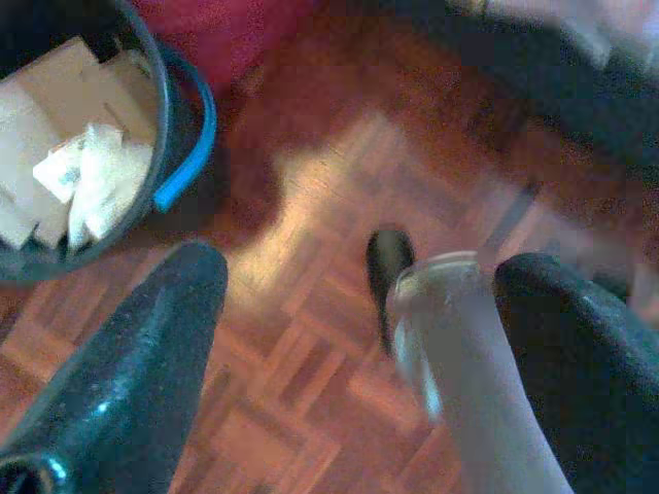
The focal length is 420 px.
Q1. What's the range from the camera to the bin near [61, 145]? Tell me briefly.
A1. The z-distance from the camera to the bin near [61, 145] is 0.434 metres.

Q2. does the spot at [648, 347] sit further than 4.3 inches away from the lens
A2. No

